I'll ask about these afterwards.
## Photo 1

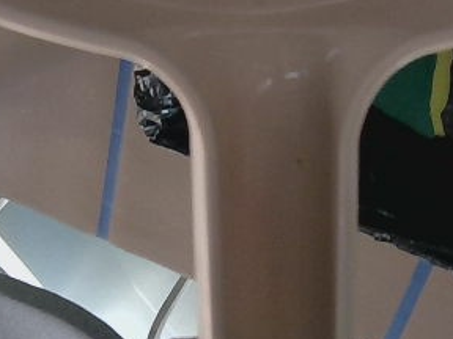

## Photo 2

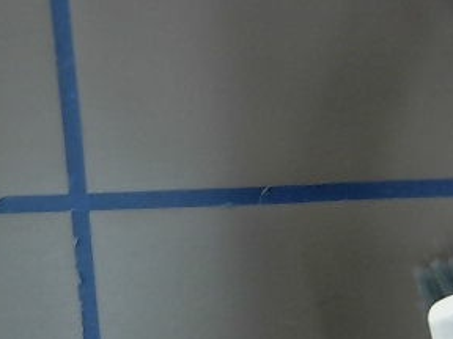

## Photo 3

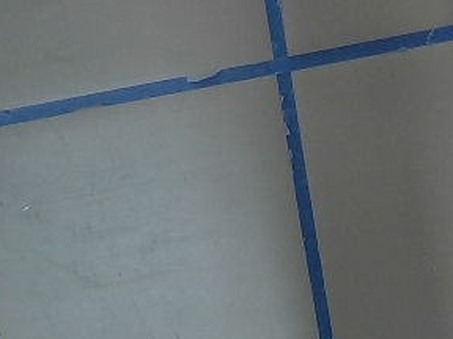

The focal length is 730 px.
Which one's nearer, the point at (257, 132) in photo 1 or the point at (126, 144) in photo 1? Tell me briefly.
The point at (257, 132) in photo 1, it seems.
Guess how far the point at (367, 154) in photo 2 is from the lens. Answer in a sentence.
I'd say 37.8 centimeters.
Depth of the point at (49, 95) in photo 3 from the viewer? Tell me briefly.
About 48.7 centimeters.
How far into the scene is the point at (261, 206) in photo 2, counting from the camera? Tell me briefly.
Approximately 38.3 centimeters.
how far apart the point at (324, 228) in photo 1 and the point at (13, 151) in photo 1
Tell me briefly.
54.1 centimeters
